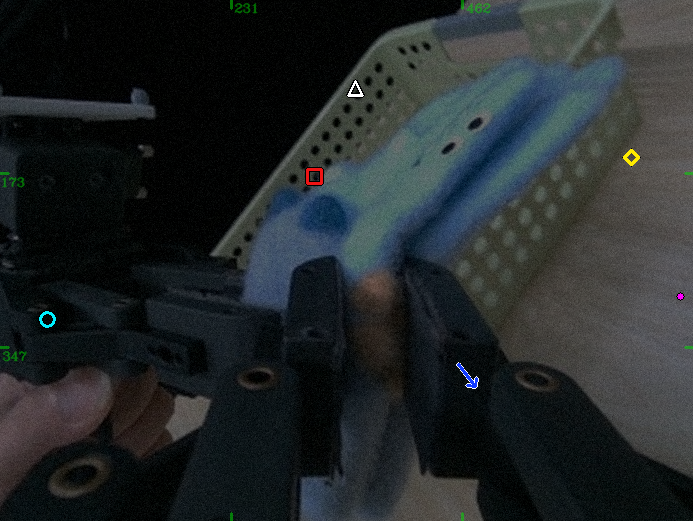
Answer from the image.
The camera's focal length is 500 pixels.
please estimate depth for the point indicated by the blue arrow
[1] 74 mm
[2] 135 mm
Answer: [1] 74 mm
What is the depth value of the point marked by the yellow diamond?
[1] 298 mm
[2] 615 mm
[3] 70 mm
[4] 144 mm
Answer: [1] 298 mm
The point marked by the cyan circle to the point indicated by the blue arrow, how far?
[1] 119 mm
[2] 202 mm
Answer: [1] 119 mm
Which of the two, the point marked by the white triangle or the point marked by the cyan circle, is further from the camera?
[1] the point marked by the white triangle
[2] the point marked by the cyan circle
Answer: [1] the point marked by the white triangle
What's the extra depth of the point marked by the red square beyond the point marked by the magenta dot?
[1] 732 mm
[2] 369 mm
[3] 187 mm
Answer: [3] 187 mm
